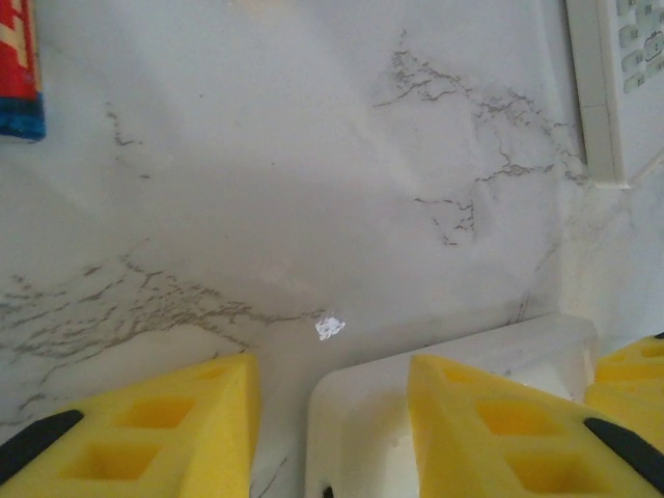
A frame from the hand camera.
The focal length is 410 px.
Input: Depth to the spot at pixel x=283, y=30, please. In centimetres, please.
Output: 8.8 centimetres
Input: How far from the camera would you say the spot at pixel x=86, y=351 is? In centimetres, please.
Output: 7.3 centimetres
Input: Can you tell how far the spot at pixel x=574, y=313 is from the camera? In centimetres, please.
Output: 17.8 centimetres
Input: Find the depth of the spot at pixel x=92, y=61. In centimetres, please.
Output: 6.9 centimetres
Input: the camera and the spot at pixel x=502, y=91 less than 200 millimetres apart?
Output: yep
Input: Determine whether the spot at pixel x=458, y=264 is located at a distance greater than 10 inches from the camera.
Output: nope
